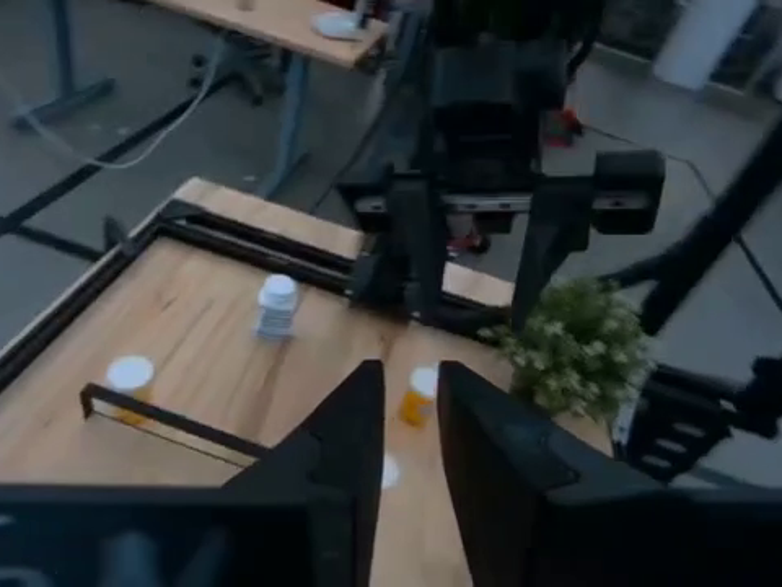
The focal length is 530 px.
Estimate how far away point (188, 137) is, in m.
2.68
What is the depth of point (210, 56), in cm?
348.3
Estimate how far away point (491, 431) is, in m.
0.07
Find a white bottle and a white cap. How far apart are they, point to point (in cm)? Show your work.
White bottle: pixel (279, 286), depth ~ 67.9 cm
White cap: pixel (131, 372), depth ~ 54.4 cm
Gap across the image ~ 16.0 cm
Depth gap = 67.9 - 54.4 = 13.5 cm
Total distance = sqrt(gap across the image**2 + depth gap**2) = sqrt(16.0**2 + 13.5**2) = 20.9 cm
